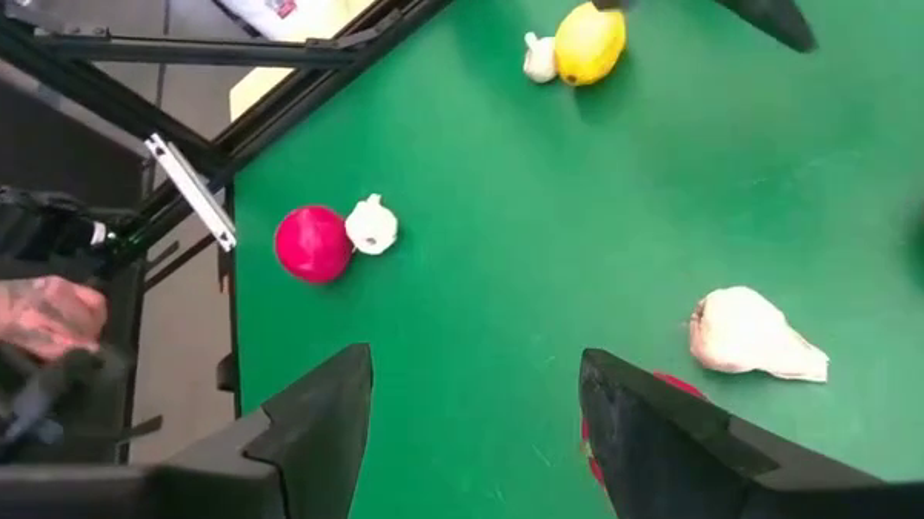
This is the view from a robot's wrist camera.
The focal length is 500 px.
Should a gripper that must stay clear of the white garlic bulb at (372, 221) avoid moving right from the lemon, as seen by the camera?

no

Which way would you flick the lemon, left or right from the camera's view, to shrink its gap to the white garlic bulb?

left

